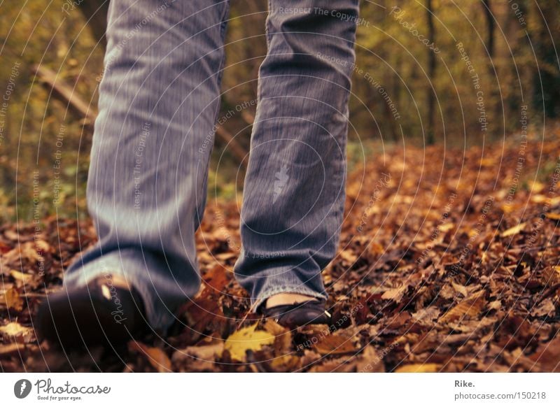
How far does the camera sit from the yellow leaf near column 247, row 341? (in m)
0.911 metres
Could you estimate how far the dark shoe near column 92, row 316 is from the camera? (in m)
0.812 metres
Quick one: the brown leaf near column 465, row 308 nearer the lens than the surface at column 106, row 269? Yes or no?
no
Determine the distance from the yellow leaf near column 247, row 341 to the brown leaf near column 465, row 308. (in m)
0.266 metres
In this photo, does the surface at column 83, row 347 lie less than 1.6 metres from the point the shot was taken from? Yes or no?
yes
